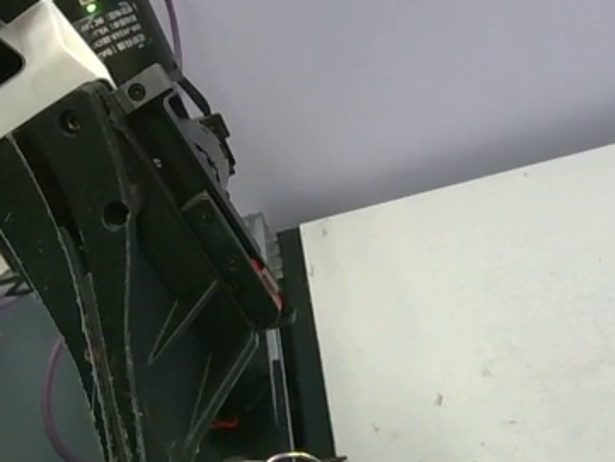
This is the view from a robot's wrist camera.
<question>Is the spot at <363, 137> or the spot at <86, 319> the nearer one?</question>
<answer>the spot at <86, 319></answer>
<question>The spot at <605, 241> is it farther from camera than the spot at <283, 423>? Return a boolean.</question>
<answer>true</answer>
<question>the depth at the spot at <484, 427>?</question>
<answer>54.3 cm</answer>
